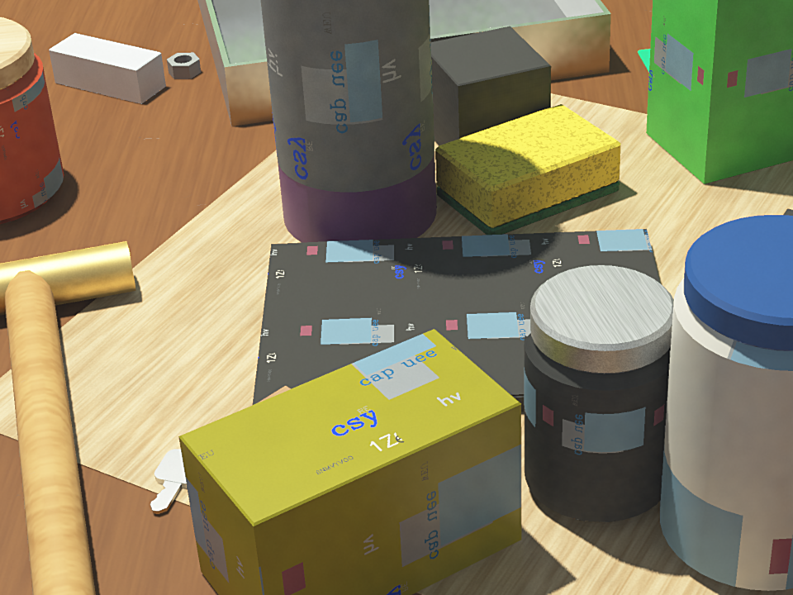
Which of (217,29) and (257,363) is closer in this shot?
(257,363)

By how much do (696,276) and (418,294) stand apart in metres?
0.24

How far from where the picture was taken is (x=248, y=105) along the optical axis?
3.236ft

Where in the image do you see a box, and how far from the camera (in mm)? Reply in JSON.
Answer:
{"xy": [359, 478], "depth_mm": 601}

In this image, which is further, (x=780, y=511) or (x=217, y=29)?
(x=217, y=29)

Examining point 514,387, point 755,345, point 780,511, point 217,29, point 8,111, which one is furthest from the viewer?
point 217,29

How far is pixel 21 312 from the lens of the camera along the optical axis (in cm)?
79.0

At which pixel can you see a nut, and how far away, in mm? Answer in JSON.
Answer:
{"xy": [183, 65], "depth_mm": 1043}

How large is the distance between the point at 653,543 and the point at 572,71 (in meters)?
0.43

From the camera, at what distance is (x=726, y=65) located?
867mm

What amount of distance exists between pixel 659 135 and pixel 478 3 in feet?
0.75

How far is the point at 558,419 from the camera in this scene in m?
0.65

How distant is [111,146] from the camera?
3.210 ft

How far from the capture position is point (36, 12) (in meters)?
1.15

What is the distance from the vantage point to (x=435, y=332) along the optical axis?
26.51 inches

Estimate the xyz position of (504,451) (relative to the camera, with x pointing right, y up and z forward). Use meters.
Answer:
(0.044, -0.063, 0.641)

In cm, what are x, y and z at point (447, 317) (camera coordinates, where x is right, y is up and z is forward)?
(2.6, -1.0, 79.5)

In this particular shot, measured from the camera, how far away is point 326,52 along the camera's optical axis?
79.5cm

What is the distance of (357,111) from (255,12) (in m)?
0.34
